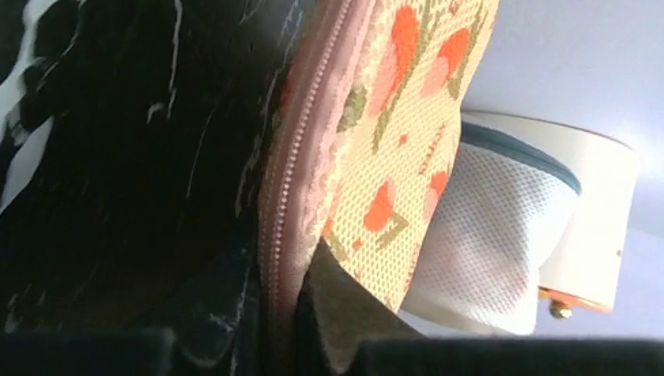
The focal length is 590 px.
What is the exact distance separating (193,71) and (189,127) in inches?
0.63

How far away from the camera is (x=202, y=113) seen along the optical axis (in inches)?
6.17

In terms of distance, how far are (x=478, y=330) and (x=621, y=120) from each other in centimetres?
24.7

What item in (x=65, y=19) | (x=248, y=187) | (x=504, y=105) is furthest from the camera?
(x=504, y=105)

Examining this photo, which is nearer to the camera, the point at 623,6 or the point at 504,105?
the point at 623,6

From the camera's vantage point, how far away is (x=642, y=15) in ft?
1.129

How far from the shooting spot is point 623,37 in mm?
378

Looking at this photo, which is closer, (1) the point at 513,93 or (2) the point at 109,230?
(2) the point at 109,230

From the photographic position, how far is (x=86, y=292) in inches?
5.06

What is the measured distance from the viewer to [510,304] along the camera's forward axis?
1.466 feet

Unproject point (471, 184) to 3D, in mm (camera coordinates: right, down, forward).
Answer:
(100, -3, 437)

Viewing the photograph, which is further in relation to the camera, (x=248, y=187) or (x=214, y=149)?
(x=248, y=187)

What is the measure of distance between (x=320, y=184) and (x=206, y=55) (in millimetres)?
62

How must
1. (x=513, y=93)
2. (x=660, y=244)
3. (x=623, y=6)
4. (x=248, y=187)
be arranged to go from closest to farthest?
(x=248, y=187) → (x=623, y=6) → (x=513, y=93) → (x=660, y=244)

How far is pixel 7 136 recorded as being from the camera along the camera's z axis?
0.298ft

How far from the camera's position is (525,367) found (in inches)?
1.32

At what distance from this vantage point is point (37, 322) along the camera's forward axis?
0.376 ft

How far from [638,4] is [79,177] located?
1.075 feet

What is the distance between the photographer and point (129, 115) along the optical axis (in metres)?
0.123

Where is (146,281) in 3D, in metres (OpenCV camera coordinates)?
(-0.050, 0.025, 0.156)

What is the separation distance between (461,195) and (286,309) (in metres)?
0.370

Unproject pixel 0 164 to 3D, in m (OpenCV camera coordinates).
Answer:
(-0.054, -0.004, 0.091)

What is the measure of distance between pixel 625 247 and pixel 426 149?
0.855 m
